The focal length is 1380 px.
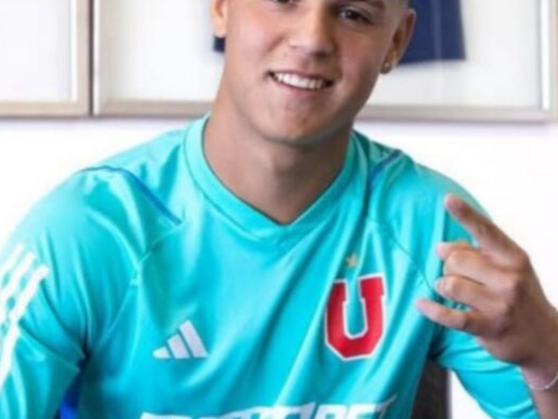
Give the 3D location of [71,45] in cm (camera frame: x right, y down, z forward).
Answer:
(-32, -25, 213)

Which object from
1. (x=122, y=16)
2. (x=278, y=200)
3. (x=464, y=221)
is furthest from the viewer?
(x=122, y=16)

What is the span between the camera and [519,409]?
142cm

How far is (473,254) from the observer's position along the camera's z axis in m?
1.17

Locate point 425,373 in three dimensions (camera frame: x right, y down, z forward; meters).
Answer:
(0.15, 0.17, 1.39)

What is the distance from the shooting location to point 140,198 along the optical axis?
1.33m

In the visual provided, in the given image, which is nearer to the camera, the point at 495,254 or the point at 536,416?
the point at 495,254

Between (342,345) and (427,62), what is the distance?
3.58ft

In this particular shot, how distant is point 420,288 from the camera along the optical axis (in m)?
1.38

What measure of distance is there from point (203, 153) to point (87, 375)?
25 centimetres

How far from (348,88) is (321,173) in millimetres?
92

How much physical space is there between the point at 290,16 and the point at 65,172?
0.87m

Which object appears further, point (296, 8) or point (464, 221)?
point (296, 8)

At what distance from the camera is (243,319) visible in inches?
51.2

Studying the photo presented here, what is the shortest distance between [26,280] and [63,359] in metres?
0.08

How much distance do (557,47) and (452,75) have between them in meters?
0.21

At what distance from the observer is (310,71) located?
4.40ft

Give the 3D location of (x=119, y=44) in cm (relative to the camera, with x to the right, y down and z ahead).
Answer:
(-25, -26, 217)

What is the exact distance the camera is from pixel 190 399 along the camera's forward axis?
128cm

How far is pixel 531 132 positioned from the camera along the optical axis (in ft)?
7.98

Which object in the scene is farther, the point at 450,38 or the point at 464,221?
the point at 450,38

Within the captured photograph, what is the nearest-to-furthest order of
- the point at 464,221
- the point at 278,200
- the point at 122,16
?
the point at 464,221
the point at 278,200
the point at 122,16

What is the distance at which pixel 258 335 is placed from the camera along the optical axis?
130cm
